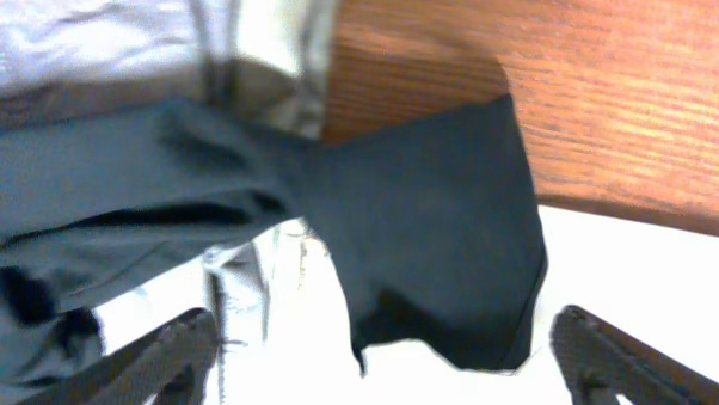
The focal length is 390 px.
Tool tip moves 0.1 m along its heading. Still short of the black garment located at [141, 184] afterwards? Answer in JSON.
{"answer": false}
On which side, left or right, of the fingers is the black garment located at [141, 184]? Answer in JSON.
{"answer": "left"}
